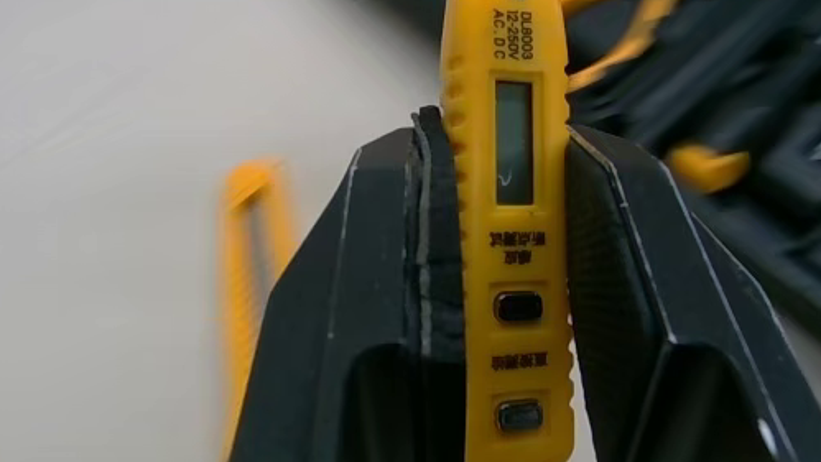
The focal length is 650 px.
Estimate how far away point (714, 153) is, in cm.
23.7
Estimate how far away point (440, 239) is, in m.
0.066
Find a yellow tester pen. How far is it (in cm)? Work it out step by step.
Pixel: (504, 58)
Edges: (448, 134), (567, 132)
Span in the image = sqrt((567 - 448)**2 + (134 - 132)**2) = 119 px
Actual span ~ 1.6 cm
Depth = focal length * actual span / span in the image = 650 * 1.6 / 119 = 8.7 cm
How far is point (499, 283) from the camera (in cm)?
8.1
